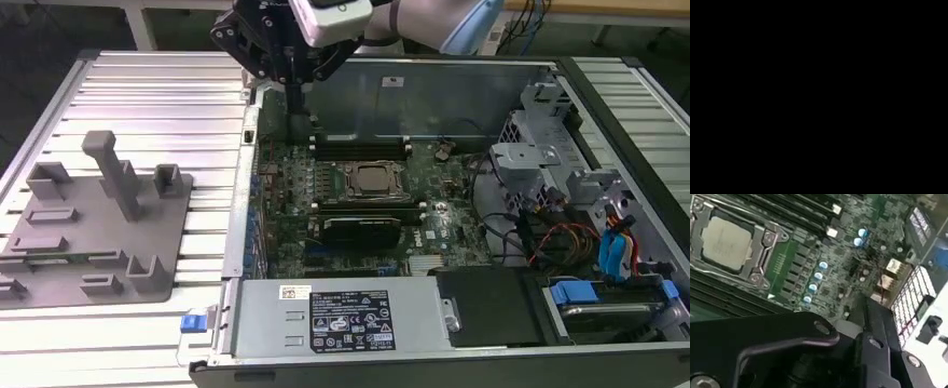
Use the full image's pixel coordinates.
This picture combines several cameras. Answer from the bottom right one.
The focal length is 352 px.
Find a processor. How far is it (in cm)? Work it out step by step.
Pixel: (730, 236)
Opposite edges: (701, 233), (750, 254)
Size in pixels = √((750 − 701)² + (254 − 233)²) = 53 px
Physical size ≈ 4.8 cm
Depth = focal length × physical size / size in pixels = 352 × 4.8 / 53 = 31.9 cm
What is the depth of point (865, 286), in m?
0.358
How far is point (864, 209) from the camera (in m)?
0.319
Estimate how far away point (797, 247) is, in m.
0.341
